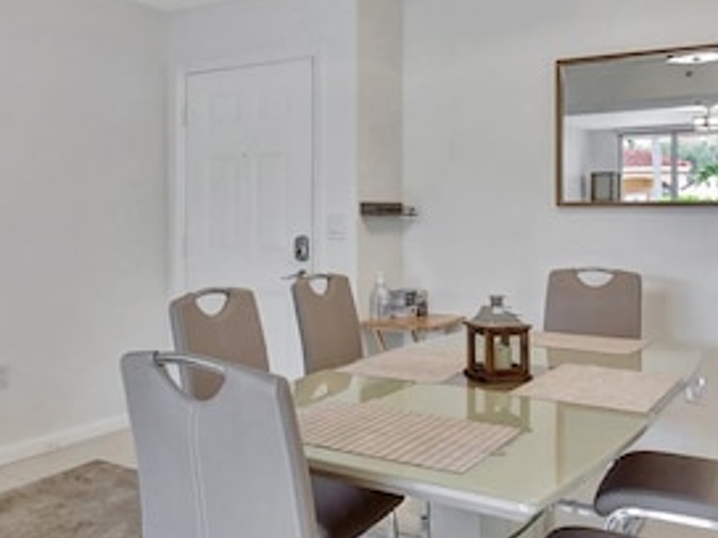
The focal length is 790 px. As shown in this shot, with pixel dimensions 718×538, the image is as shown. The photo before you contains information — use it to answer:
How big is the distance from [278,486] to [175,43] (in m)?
3.81

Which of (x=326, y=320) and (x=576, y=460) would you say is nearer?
(x=576, y=460)

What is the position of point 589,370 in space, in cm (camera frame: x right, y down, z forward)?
(64, 28, 231)

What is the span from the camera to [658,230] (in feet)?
12.3

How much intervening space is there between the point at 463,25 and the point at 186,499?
10.9ft

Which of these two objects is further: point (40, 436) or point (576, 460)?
point (40, 436)

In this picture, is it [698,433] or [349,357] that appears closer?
[349,357]

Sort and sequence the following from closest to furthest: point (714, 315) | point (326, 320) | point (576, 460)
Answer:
point (576, 460) < point (326, 320) < point (714, 315)

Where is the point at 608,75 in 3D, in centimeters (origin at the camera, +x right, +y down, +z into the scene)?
(114, -90, 380)

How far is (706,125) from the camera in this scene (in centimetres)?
361

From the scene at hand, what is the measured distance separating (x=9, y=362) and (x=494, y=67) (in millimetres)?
2823

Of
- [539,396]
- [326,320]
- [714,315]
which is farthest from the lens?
[714,315]

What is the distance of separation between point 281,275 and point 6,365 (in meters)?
1.47

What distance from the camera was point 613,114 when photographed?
3779 millimetres

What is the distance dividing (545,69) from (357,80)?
0.91m

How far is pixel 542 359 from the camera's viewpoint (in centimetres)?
251

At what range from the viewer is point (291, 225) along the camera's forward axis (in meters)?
4.22

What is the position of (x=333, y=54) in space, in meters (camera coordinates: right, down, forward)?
(-0.14, -1.10, 4.03)

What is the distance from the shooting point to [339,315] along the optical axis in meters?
2.89

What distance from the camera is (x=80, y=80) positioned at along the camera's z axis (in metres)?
4.04

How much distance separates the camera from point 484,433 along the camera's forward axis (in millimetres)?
1687

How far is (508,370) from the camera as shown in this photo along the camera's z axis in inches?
87.7

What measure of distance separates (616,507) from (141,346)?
3007 millimetres
